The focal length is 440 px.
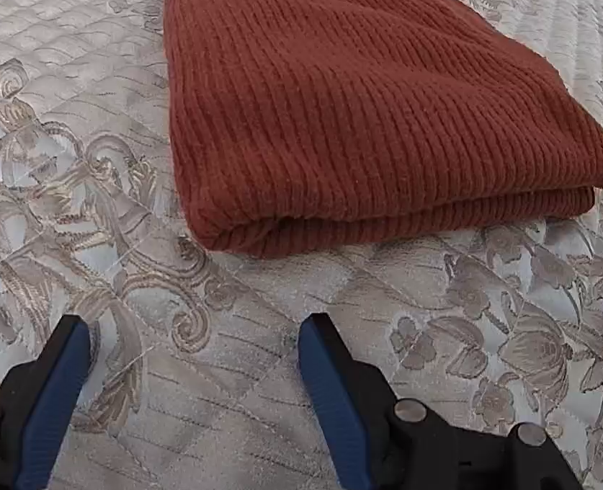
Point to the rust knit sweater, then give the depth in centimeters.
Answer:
(371, 101), 13.0 centimeters

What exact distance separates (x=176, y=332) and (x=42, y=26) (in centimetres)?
21.1

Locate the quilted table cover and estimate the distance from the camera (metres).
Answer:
(25, 217), 0.135 metres

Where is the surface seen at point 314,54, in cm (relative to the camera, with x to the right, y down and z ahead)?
(0.7, -6.5, 14.5)

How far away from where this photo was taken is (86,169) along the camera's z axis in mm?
152

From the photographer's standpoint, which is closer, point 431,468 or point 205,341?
point 431,468

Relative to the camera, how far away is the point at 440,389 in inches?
5.03

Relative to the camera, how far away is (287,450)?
0.111 meters

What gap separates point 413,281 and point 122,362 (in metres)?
0.097

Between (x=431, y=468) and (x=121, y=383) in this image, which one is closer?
(x=431, y=468)

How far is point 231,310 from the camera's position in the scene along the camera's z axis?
0.131 meters

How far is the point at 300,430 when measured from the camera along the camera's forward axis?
0.114 metres

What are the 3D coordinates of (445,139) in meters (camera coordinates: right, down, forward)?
(0.046, -0.031, 0.132)

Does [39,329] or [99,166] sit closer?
[39,329]

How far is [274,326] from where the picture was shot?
131mm

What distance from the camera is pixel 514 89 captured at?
0.157 meters

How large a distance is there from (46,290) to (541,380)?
0.551 feet

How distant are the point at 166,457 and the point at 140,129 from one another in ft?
0.421

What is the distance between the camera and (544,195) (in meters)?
0.161
